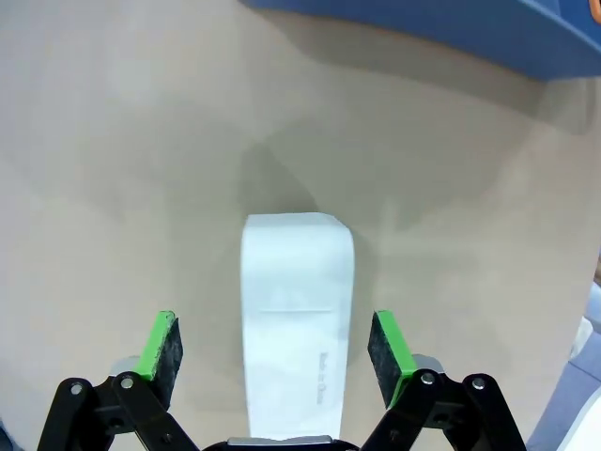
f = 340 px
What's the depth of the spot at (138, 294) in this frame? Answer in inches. 7.9 inches
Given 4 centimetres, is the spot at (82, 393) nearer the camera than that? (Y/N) N
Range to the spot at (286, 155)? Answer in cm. 19.3 centimetres
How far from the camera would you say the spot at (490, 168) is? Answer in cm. 20.5 centimetres
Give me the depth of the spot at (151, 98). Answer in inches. 7.1 inches
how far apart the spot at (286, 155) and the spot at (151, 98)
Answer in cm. 9.0 centimetres
